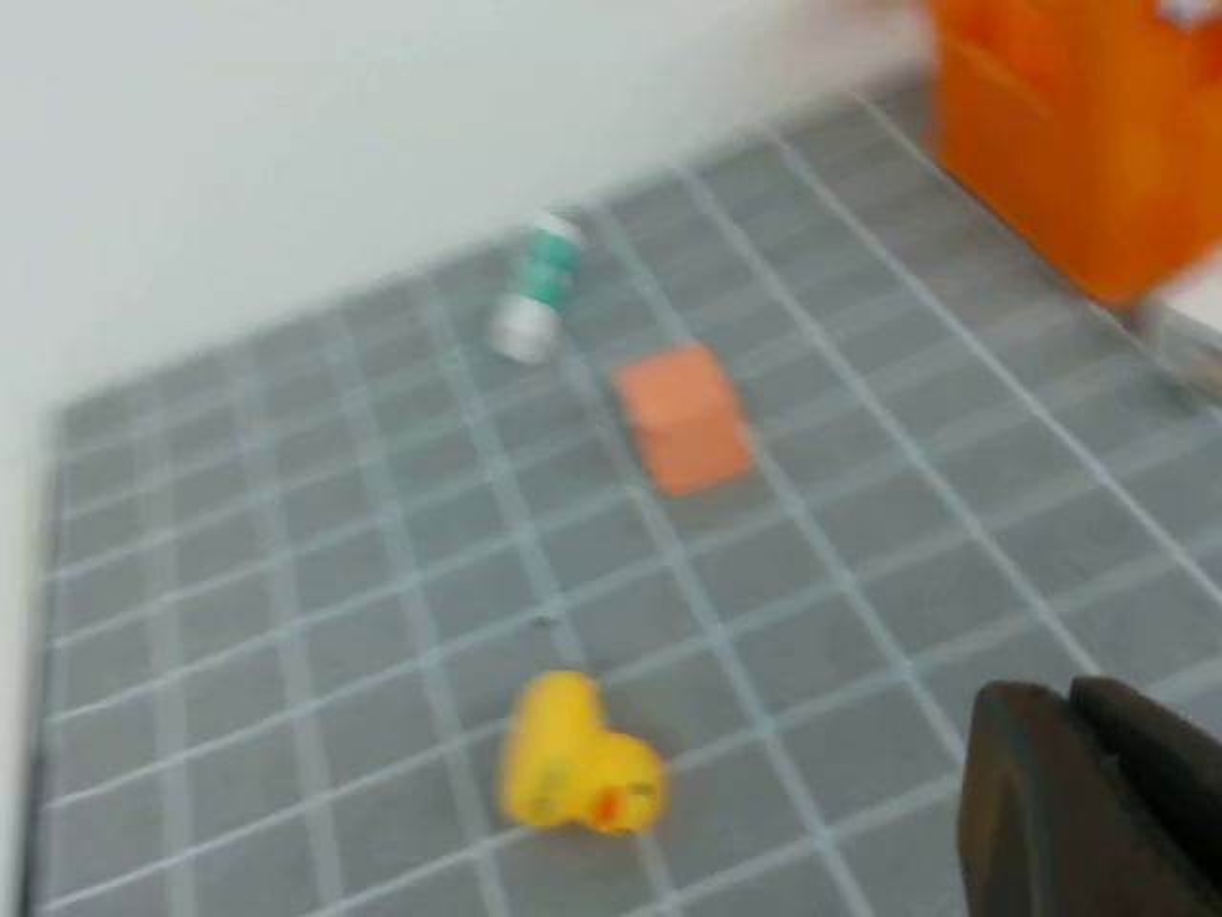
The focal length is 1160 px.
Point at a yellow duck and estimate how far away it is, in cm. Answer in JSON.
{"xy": [571, 759], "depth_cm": 34.9}
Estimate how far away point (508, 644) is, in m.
0.42
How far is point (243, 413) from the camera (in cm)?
54.2
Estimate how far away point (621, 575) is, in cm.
43.0
